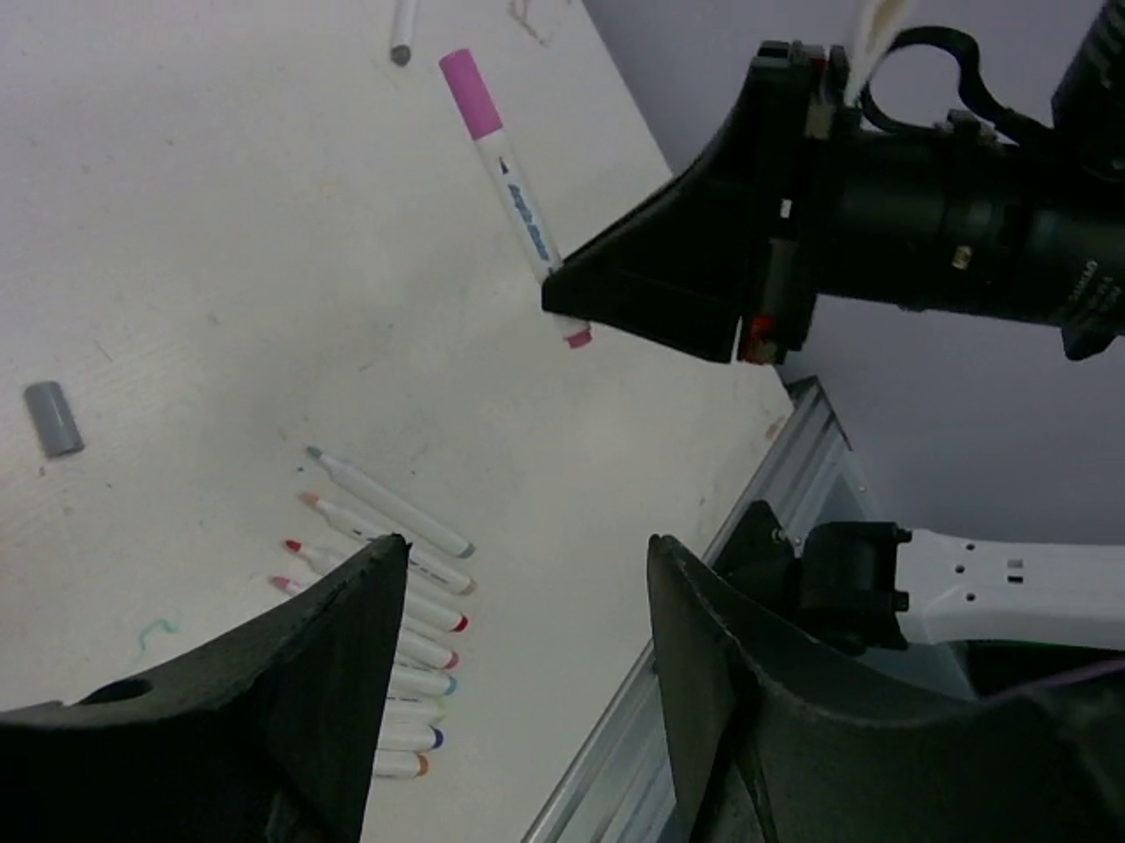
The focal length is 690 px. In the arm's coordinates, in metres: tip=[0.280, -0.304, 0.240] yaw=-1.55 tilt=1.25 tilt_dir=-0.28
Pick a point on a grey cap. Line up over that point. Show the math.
Grey cap: pixel (48, 408)
Where the gripper would land: (216, 589)
Offset right in the picture ~ -0.077 m
Offset up in the picture ~ 0.070 m
Picture right, in the arm's axes = (cos(yaw), sin(yaw)) = (cos(-1.55), sin(-1.55)) = (0.021, -1.000)
Picture up, in the arm's axes = (-sin(yaw), cos(yaw)) = (1.000, 0.021)
Move = offset right * picture right + offset up * picture up = -0.077 * (0.021, -1.000) + 0.070 * (1.000, 0.021) = (0.068, 0.078) m
Goal = tip + move = (0.280, -0.304) + (0.068, 0.078) = (0.348, -0.226) m
Distance to move = sqrt(0.068**2 + 0.078**2) = 0.103 m
Already lined up (within 0.02 m)? 0.103 >= 0.02, so no
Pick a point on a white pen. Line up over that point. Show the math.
White pen: pixel (345, 473)
Where the gripper would land: (216, 589)
Offset right in the picture ~ 0.055 m
Offset up in the picture ~ 0.064 m
Picture right, in the arm's axes = (cos(yaw), sin(yaw)) = (cos(-1.55), sin(-1.55)) = (0.021, -1.000)
Picture up, in the arm's axes = (-sin(yaw), cos(yaw)) = (1.000, 0.021)
Move = offset right * picture right + offset up * picture up = 0.055 * (0.021, -1.000) + 0.064 * (1.000, 0.021) = (0.065, -0.054) m
Goal = tip + move = (0.280, -0.304) + (0.065, -0.054) = (0.345, -0.358) m
Distance to move = sqrt(0.065**2 + (-0.054)**2) = 0.085 m
Already lined up (within 0.02 m)? 0.085 >= 0.02, so no
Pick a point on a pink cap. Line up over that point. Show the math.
Pink cap: pixel (463, 78)
Where the gripper would land: (216, 589)
Offset right in the picture ~ 0.011 m
Offset up in the picture ~ 0.174 m
Picture right, in the arm's axes = (cos(yaw), sin(yaw)) = (cos(-1.55), sin(-1.55)) = (0.021, -1.000)
Picture up, in the arm's axes = (-sin(yaw), cos(yaw)) = (1.000, 0.021)
Move = offset right * picture right + offset up * picture up = 0.011 * (0.021, -1.000) + 0.174 * (1.000, 0.021) = (0.174, -0.007) m
Goal = tip + move = (0.280, -0.304) + (0.174, -0.007) = (0.454, -0.311) m
Distance to move = sqrt(0.174**2 + (-0.007)**2) = 0.174 m
Already lined up (within 0.02 m)? 0.174 >= 0.02, so no
